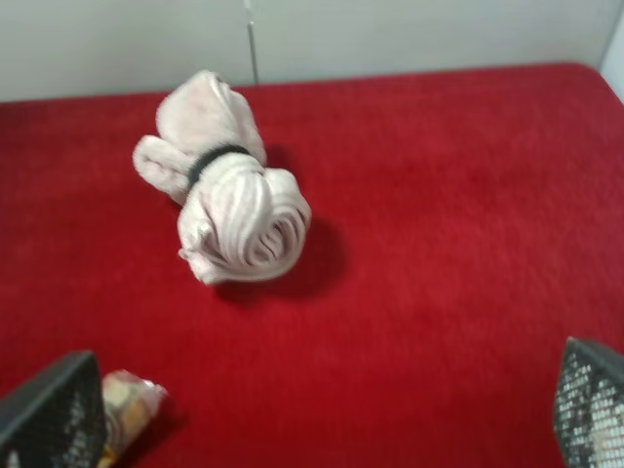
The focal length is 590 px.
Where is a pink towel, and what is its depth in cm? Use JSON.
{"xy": [244, 221], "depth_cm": 42.5}
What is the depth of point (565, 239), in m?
0.518
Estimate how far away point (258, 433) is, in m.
0.403
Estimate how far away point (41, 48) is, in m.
0.620
